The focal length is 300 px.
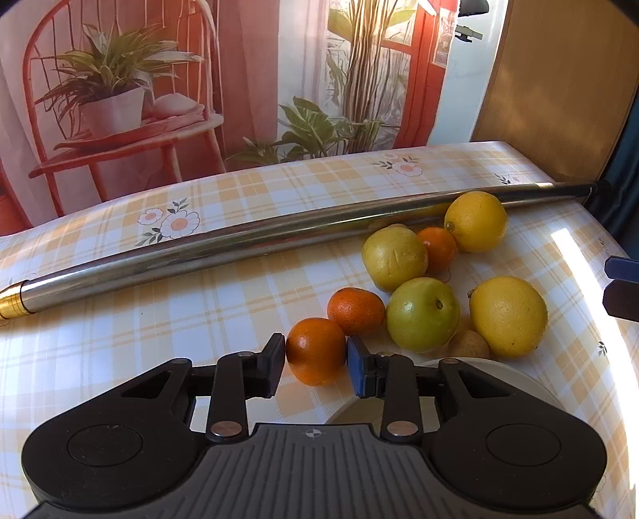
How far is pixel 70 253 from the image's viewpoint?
0.736 ft

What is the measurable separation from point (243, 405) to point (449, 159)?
419 mm

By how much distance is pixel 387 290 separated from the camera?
19.9cm

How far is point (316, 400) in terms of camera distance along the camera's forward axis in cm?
16.4

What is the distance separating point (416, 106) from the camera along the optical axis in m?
0.588

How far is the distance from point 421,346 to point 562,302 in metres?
0.188

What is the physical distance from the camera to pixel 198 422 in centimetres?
14.7

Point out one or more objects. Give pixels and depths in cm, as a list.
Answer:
- metal pole [200,248]: 20.5 cm
- pale plate [521,380]: 14.5 cm
- small orange [316,350]: 14.2 cm

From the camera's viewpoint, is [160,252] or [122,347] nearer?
[122,347]

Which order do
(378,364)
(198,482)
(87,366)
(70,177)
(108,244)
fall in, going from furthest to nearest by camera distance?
(70,177), (108,244), (87,366), (378,364), (198,482)

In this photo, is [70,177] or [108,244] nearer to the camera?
[108,244]

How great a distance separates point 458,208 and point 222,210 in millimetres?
213

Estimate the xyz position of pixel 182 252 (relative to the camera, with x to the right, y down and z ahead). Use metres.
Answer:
(-0.095, -0.013, 0.201)

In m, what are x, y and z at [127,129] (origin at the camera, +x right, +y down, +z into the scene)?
(-0.366, -0.275, 0.456)

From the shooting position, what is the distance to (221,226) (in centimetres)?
25.6

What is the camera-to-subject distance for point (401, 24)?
432 mm

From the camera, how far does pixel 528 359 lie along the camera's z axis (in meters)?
0.181

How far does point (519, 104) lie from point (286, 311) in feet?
1.979
